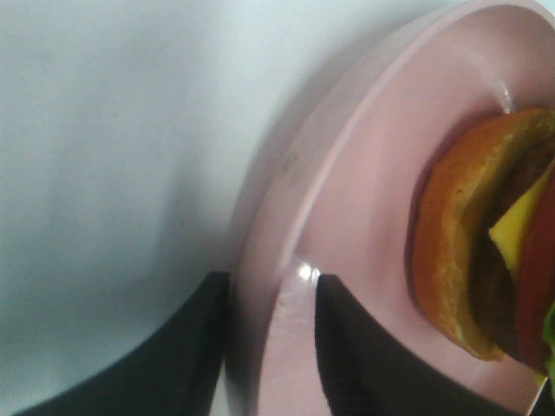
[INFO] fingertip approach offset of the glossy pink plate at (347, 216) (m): 0.033
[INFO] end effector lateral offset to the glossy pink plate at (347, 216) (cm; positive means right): 2.4
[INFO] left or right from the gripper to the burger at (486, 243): right
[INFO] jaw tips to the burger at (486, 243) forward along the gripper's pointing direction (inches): 1.4
